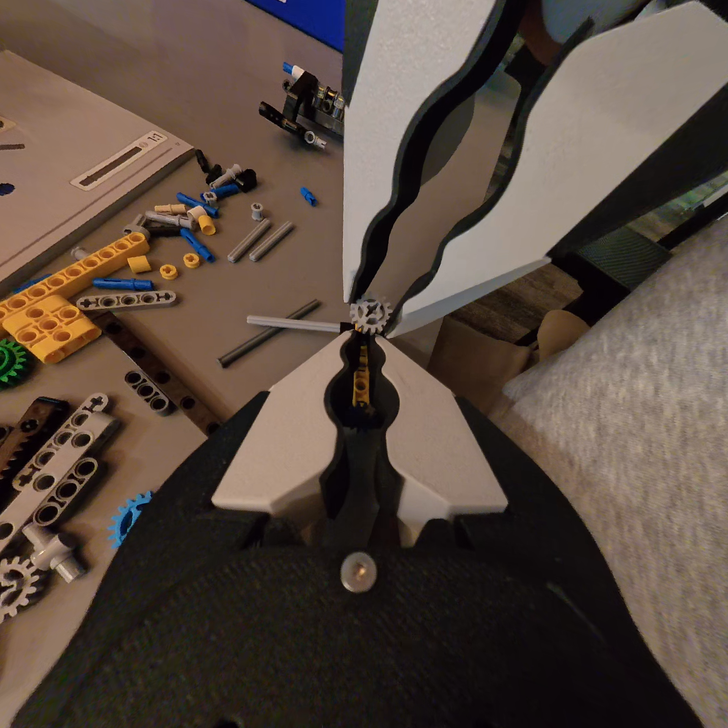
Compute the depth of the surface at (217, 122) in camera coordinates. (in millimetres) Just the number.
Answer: 221
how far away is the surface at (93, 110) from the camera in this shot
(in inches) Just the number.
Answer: 7.5
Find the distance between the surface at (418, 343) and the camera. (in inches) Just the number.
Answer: 7.3
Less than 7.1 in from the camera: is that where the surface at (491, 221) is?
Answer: Yes.
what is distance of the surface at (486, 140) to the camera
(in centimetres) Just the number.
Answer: 31.9
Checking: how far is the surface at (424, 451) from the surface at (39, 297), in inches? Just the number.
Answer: 6.8
